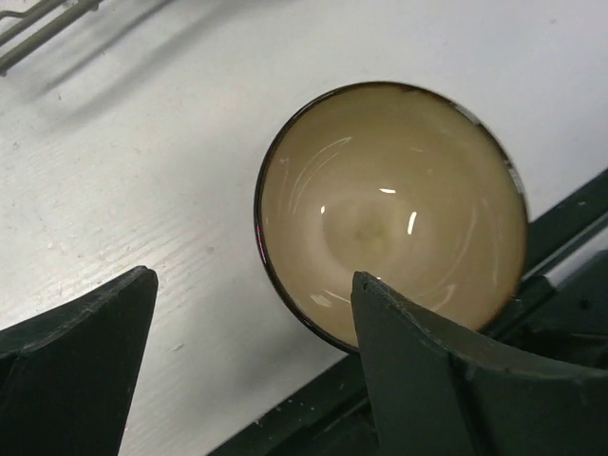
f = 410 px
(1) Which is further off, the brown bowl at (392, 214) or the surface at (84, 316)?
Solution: brown bowl at (392, 214)
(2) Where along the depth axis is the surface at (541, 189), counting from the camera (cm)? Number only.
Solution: 28.5
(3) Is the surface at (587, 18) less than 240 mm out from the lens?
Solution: no
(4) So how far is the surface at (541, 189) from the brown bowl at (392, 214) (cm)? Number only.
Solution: 11.6
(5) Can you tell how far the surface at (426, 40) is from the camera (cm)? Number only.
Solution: 28.9
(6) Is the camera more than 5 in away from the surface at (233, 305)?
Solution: yes
